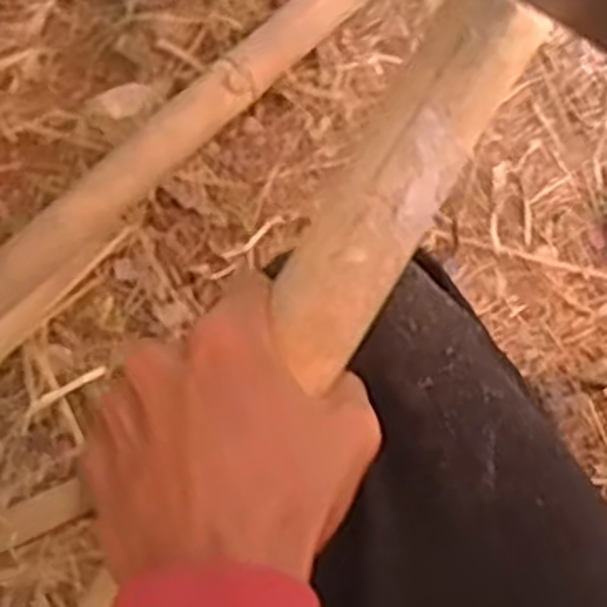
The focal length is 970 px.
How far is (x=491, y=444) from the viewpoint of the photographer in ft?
1.19

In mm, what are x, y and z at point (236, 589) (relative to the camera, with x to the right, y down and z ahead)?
(-19, 83, 279)

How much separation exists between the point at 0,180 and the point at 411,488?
528mm

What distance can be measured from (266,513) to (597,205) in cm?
54.5

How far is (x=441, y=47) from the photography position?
34.2 centimetres

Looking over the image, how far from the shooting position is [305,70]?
77.6 centimetres

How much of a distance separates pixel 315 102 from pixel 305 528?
51.1cm

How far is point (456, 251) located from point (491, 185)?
65 millimetres

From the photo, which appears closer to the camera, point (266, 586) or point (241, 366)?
point (266, 586)

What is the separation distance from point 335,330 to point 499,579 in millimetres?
111

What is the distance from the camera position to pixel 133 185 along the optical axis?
0.72 m

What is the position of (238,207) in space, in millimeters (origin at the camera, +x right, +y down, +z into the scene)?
(-50, -74, 764)

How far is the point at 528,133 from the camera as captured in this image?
787 mm

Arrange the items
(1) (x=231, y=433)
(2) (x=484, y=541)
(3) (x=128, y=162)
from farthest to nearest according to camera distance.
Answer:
1. (3) (x=128, y=162)
2. (2) (x=484, y=541)
3. (1) (x=231, y=433)

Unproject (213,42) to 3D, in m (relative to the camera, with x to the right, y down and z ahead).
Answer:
(-0.071, -0.207, 0.792)

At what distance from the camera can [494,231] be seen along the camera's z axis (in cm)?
77.0

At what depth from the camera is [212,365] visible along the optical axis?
0.32 m

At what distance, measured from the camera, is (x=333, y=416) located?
0.33m

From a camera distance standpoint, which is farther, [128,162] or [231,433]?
[128,162]

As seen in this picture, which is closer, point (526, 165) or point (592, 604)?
point (592, 604)

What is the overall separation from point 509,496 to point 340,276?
0.345ft

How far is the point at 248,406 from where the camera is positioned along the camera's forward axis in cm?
31.9

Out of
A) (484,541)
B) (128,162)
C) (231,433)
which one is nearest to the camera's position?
(231,433)
